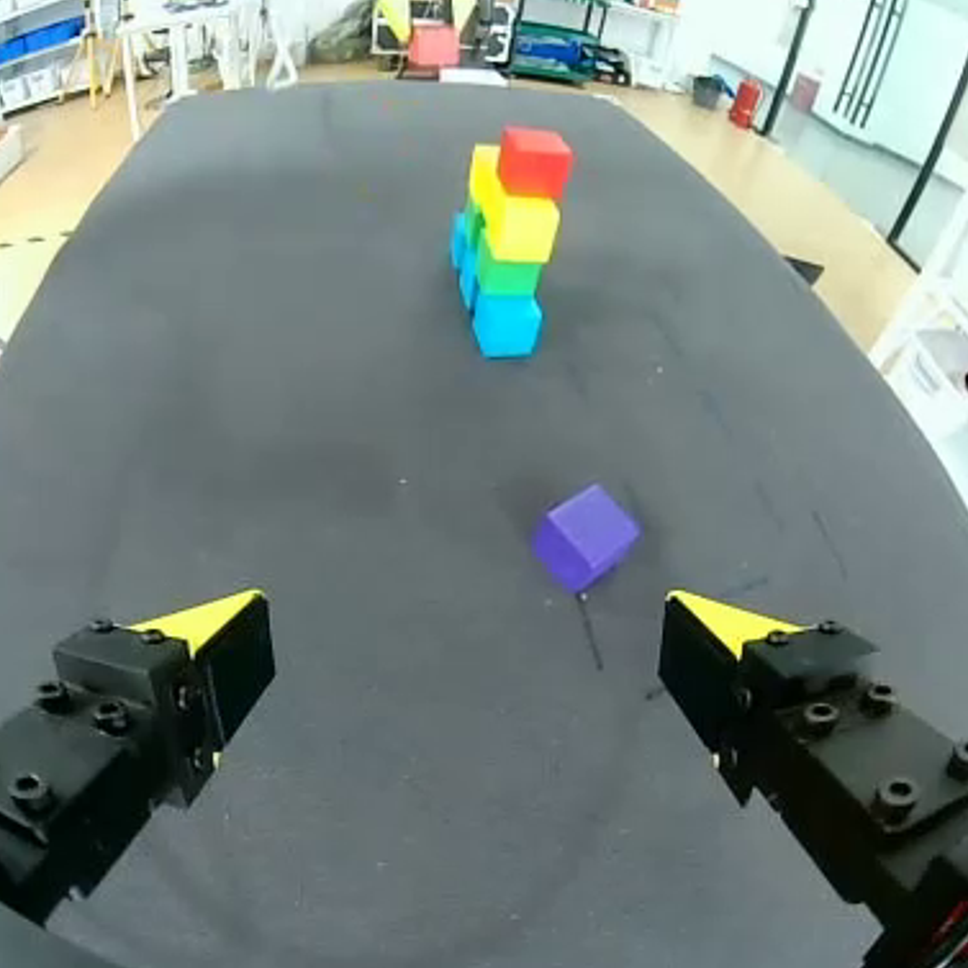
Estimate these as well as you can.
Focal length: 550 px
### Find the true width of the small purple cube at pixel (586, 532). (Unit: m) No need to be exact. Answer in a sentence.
I'd say 0.04 m.

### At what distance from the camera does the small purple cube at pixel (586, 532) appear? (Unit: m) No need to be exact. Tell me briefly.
Somewhere near 0.21 m.

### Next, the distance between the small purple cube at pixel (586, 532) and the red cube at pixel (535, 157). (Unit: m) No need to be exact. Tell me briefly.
About 0.18 m apart.

